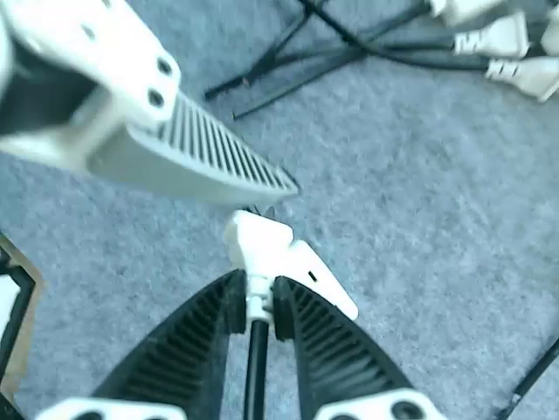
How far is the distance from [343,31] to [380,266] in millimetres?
127

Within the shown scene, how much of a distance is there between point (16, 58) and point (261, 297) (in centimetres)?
8.5

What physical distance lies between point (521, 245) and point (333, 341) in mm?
175

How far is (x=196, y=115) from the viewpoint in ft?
0.366

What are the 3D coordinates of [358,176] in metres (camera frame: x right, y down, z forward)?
(0.038, -0.019, 0.218)

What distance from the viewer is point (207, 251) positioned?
0.212m

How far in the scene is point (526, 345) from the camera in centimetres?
22.1

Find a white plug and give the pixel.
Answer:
(262, 249)

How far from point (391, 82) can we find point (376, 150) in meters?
0.039

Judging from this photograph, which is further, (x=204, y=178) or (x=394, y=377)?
(x=204, y=178)

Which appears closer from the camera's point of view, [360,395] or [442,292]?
[360,395]

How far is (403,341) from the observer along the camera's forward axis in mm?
217

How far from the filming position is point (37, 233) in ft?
0.678

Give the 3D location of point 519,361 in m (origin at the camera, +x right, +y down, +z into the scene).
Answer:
(0.128, 0.085, 0.221)

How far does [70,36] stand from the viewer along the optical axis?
0.242ft

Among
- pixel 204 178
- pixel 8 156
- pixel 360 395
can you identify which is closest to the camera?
pixel 360 395

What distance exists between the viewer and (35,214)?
0.207m

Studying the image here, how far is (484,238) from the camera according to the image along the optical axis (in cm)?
22.1
